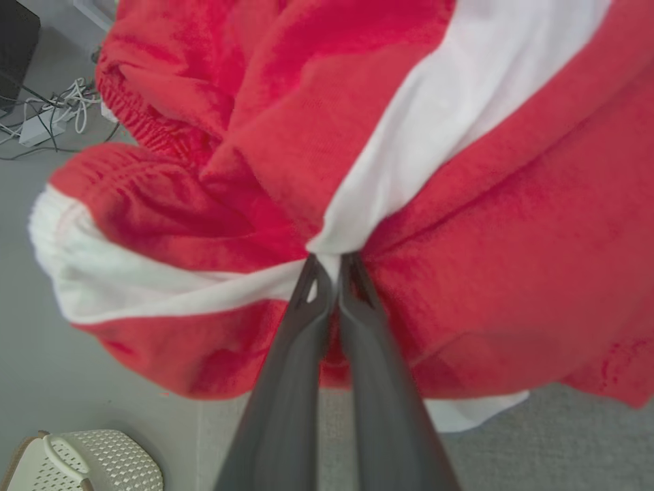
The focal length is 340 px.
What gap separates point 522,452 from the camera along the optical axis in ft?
0.380

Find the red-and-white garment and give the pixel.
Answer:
[520,239]

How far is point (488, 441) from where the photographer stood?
122 millimetres

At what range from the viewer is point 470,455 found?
4.86 inches

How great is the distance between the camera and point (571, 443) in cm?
11.0

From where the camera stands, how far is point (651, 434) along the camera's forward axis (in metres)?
0.099

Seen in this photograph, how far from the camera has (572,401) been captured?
0.112 metres

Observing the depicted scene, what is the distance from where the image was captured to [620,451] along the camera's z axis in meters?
0.102
